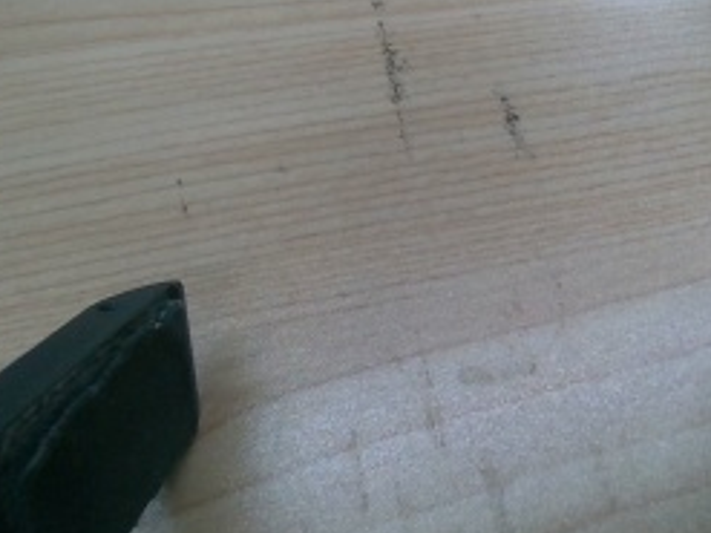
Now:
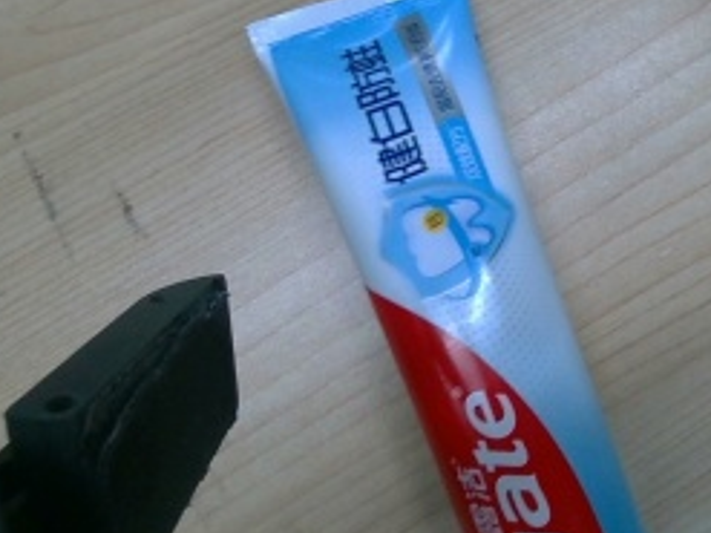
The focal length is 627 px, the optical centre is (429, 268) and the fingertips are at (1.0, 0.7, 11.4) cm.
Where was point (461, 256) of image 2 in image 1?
out of view
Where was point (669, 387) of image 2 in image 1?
out of view
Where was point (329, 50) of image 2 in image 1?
out of view
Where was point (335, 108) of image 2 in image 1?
out of view
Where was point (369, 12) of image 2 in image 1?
out of view
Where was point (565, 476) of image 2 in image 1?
out of view
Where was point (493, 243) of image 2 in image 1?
out of view
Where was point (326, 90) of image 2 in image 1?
out of view
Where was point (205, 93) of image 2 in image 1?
[651, 27]
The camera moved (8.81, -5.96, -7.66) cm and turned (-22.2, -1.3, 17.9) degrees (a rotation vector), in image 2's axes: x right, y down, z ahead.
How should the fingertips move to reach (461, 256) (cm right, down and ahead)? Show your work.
In image 1: out of view, so can't triangulate
Depth ≈ 14.1 cm
Right of the camera = (x - centre x) · depth / focal length = (461 - 429) · 14.1 / 627 = 0.7 cm
Down from the camera = (y - centre y) · depth / focal length = (256 - 268) · 14.1 / 627 = -0.3 cm
Offset = (right, down, depth) - fingertips = (0.7, -0.3, 14.1) - (1.0, 0.7, 11.4) = (-0.3, -1.0, 2.7) cm
Between the fingers? no
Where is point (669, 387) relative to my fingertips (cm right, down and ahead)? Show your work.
In image 1: out of view, so can't triangulate
Depth ≈ 15.9 cm
Right of the camera = (x - centre x) · depth / focal length = (669 - 429) · 15.9 / 627 = 6.1 cm
Down from the camera = (y - centre y) · depth / focal length = (387 - 268) · 15.9 / 627 = 3.0 cm
Offset = (right, down, depth) - fingertips = (6.1, 3.0, 15.9) - (1.0, 0.7, 11.4) = (5.1, 2.3, 4.5) cm
Between the fingers? no
